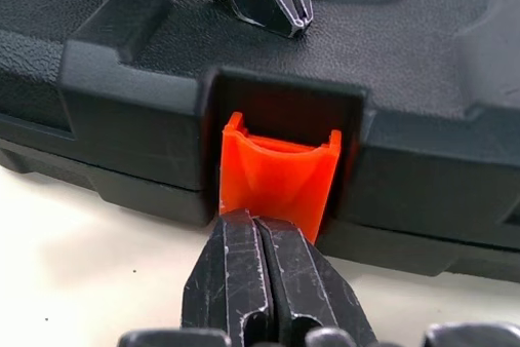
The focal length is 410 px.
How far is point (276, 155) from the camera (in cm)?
9.2
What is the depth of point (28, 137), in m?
0.119
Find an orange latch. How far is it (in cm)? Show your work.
Position in the image: (279, 169)
Opposite edges: (220, 167), (330, 187)
Size in pixels = sqrt((330 - 220)^2 + (187 - 167)^2) = 112 px
Real size: about 2.7 cm
Depth = focal length * real size / size in pixels = 410 * 2.7 / 112 = 9.9 cm
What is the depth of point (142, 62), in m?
0.097
